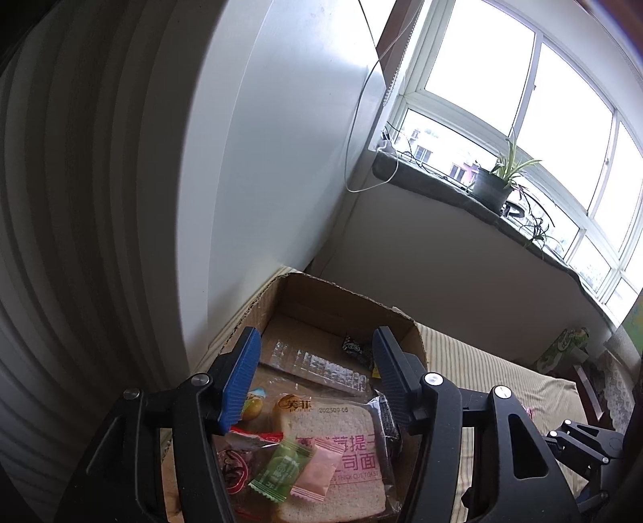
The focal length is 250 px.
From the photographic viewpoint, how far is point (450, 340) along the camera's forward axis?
35.2cm

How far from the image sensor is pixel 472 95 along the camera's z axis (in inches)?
37.88

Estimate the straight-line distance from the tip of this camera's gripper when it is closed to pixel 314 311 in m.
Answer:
0.155

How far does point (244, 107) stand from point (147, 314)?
174 millimetres

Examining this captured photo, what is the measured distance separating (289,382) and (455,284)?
0.704m

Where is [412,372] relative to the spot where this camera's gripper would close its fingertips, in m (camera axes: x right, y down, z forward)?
(0.036, 0.004, -0.050)

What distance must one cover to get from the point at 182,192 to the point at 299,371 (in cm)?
19.4

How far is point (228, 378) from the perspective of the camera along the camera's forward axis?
7.7 centimetres

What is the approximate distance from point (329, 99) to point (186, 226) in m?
0.232

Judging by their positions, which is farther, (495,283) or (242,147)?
(495,283)

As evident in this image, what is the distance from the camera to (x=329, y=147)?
0.343 metres

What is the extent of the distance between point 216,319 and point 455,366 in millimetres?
330

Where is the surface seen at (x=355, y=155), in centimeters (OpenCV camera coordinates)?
(9.8, -28.0, 57.4)

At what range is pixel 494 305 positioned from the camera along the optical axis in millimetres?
707

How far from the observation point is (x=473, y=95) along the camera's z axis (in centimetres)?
95.8

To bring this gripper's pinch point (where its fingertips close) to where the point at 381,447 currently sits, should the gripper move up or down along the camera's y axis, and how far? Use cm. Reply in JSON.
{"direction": "down", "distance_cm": 9.9}

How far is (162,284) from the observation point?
138mm

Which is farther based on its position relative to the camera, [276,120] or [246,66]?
[276,120]

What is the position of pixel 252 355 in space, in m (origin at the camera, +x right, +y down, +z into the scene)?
(-0.029, 0.039, 0.103)

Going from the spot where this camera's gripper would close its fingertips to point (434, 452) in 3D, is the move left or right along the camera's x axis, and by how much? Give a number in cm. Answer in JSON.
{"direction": "right", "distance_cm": 2.9}

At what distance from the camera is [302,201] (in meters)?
0.350

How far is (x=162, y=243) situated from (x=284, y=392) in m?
0.166

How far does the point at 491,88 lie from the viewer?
2.899 ft

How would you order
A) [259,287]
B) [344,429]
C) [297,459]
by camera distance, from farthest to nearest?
1. [259,287]
2. [344,429]
3. [297,459]

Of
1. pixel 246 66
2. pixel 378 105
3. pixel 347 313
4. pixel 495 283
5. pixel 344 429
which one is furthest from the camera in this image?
pixel 495 283

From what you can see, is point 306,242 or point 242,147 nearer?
point 242,147

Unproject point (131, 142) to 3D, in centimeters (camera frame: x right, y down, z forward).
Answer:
(-10.4, -7.0, 9.6)
